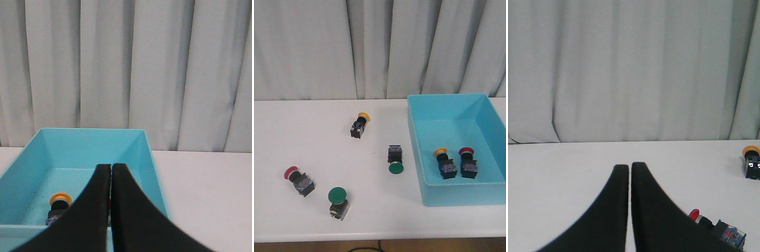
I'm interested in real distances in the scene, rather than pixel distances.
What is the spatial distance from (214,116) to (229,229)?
306mm

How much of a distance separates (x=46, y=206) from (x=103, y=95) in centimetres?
29.9

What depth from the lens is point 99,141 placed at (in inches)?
22.63

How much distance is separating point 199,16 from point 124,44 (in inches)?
6.72

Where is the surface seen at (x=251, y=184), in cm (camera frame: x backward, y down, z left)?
(-57.6, 12.5, -26.7)

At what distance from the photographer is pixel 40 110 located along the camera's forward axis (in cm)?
65.3

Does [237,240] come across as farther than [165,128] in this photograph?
No

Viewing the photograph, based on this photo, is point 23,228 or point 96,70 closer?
point 23,228

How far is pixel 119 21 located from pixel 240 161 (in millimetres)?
451

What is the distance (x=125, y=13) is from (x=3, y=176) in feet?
1.38

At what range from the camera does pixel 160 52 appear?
1.961 feet

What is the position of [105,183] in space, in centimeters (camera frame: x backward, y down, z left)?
(-9.3, 2.1, 0.7)

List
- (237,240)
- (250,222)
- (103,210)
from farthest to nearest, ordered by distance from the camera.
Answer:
(250,222) → (237,240) → (103,210)

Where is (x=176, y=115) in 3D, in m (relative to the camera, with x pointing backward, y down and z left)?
(-0.688, -0.028, -0.132)

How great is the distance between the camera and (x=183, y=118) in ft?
2.23

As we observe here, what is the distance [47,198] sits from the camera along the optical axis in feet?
1.60

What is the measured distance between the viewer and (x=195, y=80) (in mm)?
627

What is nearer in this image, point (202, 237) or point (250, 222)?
point (202, 237)

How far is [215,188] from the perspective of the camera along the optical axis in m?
0.56

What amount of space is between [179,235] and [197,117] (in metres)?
0.64

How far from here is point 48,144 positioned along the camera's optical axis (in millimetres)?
571

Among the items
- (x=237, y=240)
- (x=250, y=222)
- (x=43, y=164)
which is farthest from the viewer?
(x=43, y=164)

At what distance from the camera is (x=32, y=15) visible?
1.842 feet
